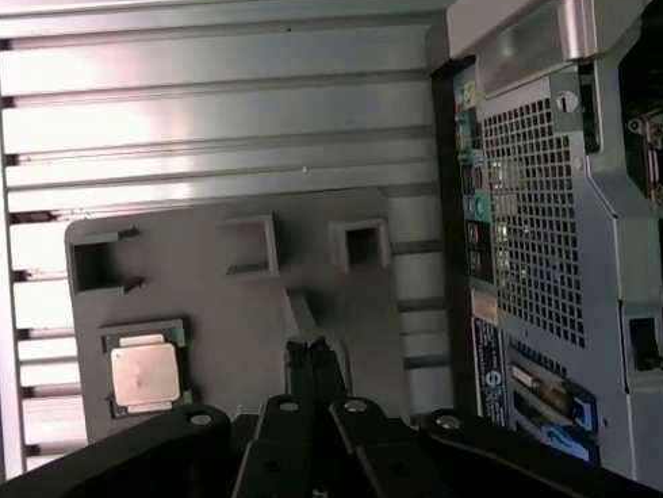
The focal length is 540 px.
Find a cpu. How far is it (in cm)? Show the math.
Location: (145, 374)
Opposite edges: (112, 382), (179, 374)
Apparent size = sqrt((179 - 112)**2 + (382 - 374)**2) = 67 px
Physical size ~ 4.4 cm
Distance from the camera = focal length * physical size / apparent size = 540 * 4.4 / 67 = 35.5 cm
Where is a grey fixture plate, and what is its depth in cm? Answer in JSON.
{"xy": [240, 299], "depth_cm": 36.0}
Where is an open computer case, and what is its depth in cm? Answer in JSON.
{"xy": [539, 191], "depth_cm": 25.4}
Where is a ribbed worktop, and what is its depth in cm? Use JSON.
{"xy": [186, 29], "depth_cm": 36.9}
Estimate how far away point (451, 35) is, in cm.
31.3
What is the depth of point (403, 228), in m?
0.369
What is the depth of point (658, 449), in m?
0.200
